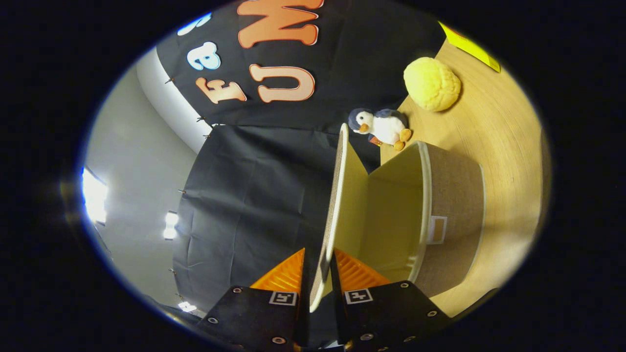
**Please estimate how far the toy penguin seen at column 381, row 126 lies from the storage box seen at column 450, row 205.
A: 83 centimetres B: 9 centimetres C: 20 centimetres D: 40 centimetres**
D

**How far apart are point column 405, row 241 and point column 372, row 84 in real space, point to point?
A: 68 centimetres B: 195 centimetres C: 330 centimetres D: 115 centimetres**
A

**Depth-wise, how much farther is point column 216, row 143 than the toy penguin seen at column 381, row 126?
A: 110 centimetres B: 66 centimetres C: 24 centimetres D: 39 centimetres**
B

